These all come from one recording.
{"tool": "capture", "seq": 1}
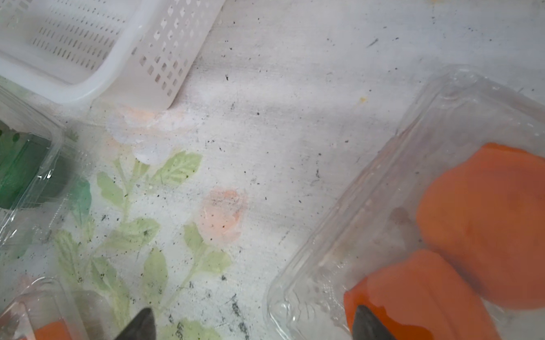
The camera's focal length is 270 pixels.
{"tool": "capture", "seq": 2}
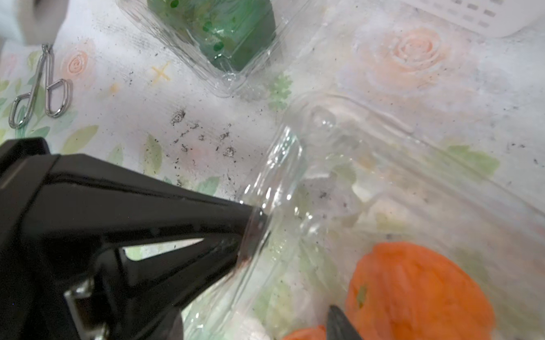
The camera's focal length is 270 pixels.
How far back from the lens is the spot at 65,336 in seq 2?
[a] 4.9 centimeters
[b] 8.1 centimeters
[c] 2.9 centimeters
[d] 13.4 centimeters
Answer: b
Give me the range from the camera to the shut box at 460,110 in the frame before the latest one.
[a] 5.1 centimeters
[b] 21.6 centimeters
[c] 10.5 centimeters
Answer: b
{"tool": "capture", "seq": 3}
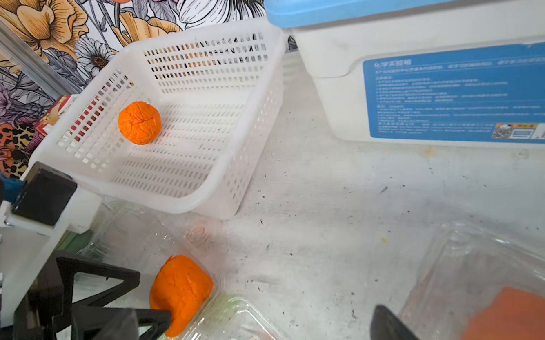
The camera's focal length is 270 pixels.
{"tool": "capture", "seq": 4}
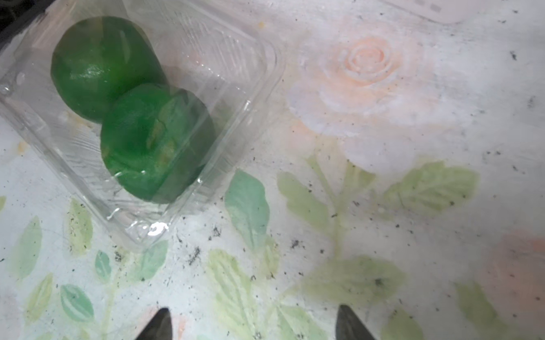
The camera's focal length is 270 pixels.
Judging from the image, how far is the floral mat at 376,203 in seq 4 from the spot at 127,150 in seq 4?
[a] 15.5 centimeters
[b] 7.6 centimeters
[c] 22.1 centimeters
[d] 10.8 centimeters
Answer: a
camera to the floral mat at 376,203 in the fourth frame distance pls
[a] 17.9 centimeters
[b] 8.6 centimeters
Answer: a
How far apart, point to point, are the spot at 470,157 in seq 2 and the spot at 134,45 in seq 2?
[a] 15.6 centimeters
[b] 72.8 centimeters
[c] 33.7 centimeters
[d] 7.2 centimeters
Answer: c
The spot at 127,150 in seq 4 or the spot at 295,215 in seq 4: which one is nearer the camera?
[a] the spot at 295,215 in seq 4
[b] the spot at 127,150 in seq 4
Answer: b
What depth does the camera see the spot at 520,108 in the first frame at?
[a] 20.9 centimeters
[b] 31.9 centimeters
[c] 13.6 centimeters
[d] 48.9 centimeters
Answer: a
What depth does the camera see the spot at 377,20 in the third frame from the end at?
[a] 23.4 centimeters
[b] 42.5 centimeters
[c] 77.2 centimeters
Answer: a
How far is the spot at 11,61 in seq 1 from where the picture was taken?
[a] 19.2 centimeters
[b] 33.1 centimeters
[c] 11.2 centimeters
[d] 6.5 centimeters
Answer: a
